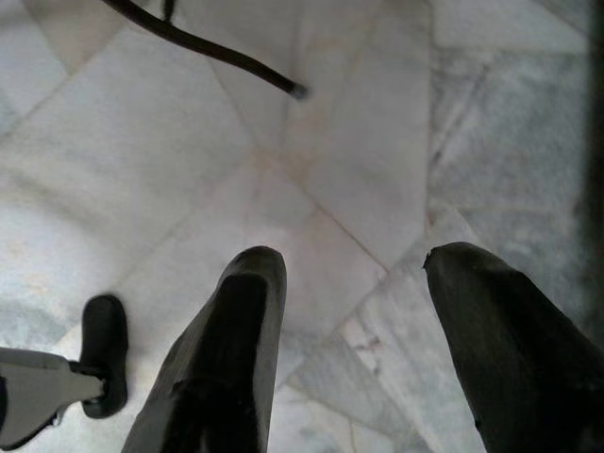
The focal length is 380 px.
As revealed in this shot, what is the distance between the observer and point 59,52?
0.661m

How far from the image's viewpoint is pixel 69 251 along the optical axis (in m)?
0.647

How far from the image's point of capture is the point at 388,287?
650 mm

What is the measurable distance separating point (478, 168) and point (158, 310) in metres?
0.601

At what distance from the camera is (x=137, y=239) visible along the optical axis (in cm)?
64.8

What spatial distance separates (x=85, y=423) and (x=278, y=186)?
0.505 metres

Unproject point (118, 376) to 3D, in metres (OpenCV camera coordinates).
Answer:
(-0.295, 0.246, 0.613)

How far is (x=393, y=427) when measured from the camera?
0.644 m

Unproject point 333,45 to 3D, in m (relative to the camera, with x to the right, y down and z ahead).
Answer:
(0.056, -0.311, 0.669)

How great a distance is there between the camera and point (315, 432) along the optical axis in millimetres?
641

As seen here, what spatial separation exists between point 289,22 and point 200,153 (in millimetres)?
279

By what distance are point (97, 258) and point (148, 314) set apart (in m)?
0.130

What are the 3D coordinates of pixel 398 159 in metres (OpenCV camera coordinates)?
(0.167, -0.111, 0.661)

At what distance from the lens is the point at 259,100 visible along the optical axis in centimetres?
66.1

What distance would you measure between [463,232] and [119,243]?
589 mm

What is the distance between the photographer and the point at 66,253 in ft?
2.122

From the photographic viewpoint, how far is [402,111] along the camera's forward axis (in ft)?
2.187

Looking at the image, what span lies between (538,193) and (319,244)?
393 millimetres
